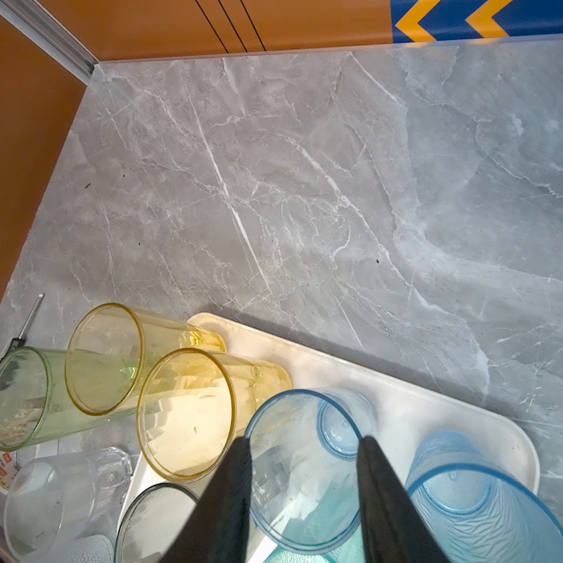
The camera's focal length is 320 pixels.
- Would you say the tray @ column 414, row 411 is left or right of the gripper?
(A) right
(B) left
- A
- How far does the arm still need to advance before the fingertips are even with the tray @ column 414, row 411?
(A) 24 centimetres
(B) 15 centimetres
(C) 39 centimetres
- B
